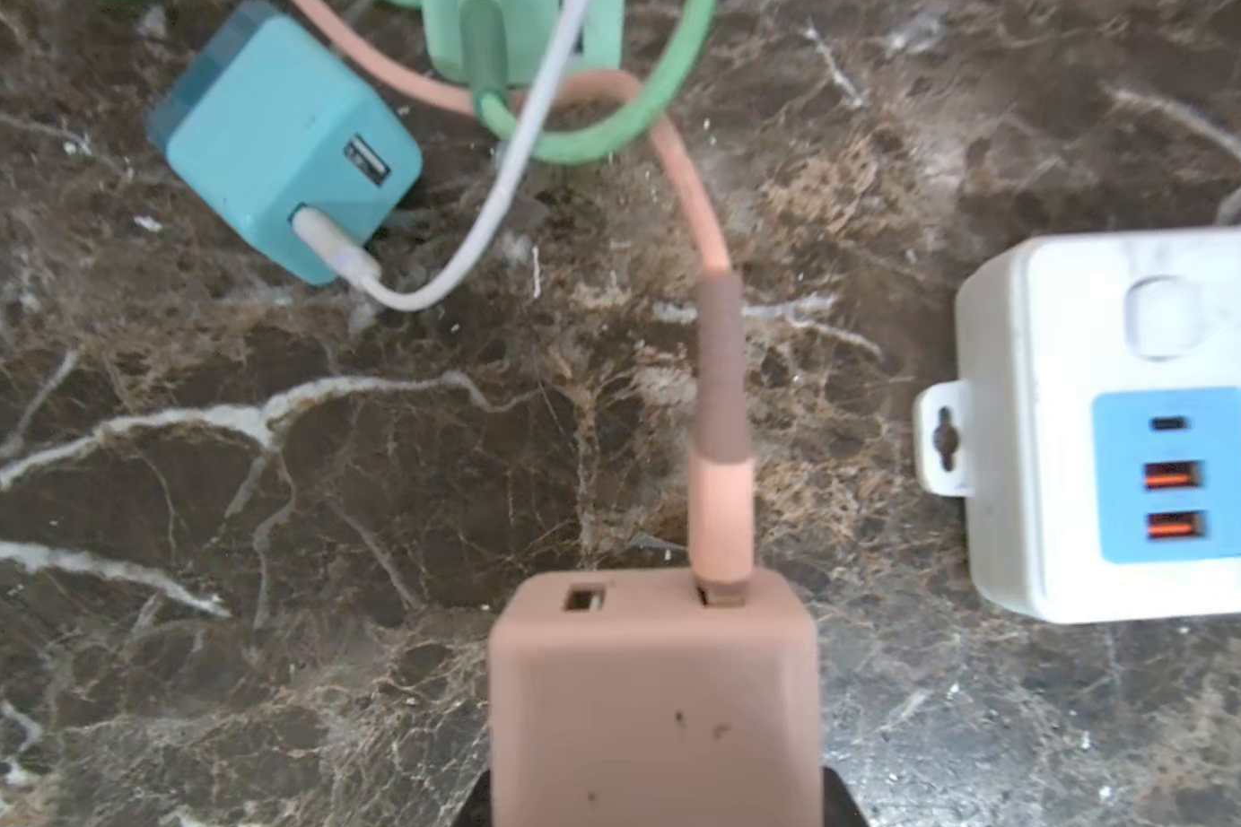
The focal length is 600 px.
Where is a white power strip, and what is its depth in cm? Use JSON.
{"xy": [1230, 409], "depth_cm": 12.8}
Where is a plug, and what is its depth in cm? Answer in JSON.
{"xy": [279, 136], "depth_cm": 13.2}
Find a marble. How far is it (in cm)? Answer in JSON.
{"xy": [184, 502], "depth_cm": 15.7}
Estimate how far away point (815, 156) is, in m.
0.159
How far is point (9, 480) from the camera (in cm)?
15.7
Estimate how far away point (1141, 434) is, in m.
0.128
